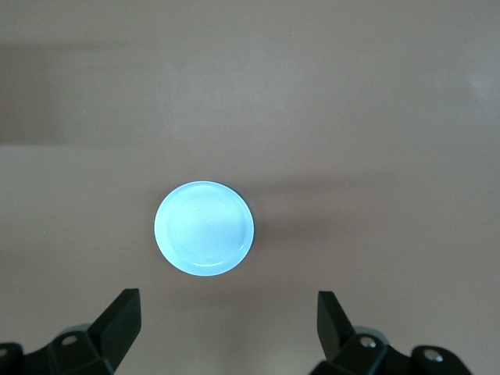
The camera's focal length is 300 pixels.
Q1. What lateral offset do the fingertips have to make up to be aligned with the pale blue plate located at column 204, row 222?
[A] 7.6 centimeters to the left [B] 7.6 centimeters to the right
A1. [A] 7.6 centimeters to the left

Q2. What's the distance to the pale blue plate located at column 204, row 222 from the camera position?
[A] 57.8 centimeters [B] 12.0 centimeters [C] 5.4 centimeters [D] 26.3 centimeters
A2. [A] 57.8 centimeters

